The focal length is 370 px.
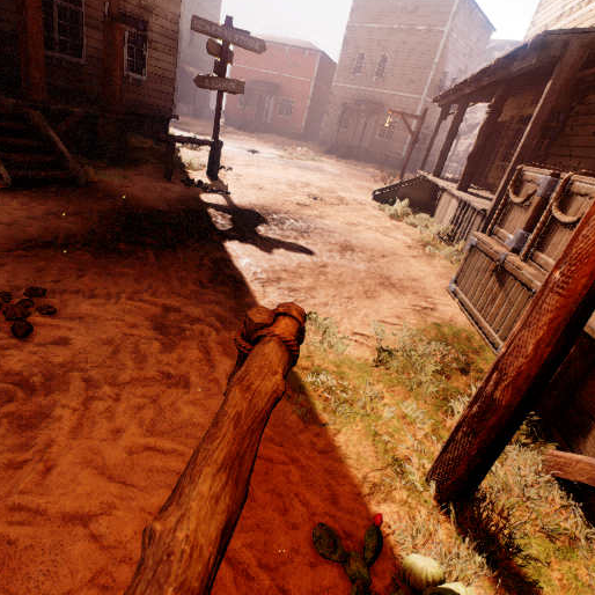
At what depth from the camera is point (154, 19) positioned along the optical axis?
1087 centimetres

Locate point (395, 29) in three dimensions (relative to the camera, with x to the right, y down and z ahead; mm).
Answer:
(6889, -19112, 27563)

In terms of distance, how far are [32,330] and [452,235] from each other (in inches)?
329

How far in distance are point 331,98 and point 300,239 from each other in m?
29.8

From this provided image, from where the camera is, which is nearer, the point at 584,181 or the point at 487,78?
the point at 584,181

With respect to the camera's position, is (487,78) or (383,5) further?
(383,5)

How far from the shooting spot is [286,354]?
1.45m

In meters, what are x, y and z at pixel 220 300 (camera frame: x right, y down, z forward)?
(-0.77, 0.03, 3.61)

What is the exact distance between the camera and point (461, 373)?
136 inches

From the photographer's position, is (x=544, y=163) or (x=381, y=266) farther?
(x=544, y=163)

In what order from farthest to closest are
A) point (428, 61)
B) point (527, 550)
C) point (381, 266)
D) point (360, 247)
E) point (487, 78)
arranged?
point (428, 61) > point (487, 78) > point (360, 247) > point (381, 266) > point (527, 550)

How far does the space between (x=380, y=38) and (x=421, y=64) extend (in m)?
4.06

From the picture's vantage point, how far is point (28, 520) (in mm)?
1451

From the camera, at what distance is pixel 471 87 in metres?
10.7

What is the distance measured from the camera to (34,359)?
226 centimetres

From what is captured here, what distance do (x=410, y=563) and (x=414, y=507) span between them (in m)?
0.38

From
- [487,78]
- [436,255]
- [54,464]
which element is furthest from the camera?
[487,78]

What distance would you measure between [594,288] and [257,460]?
1.73 meters

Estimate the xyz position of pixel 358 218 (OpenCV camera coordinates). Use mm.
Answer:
(1426, -1887, 9035)

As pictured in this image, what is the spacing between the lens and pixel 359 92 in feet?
98.5

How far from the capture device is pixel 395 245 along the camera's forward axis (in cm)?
732

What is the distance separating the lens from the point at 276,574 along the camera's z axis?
60.0 inches

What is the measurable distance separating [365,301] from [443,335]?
0.93 m
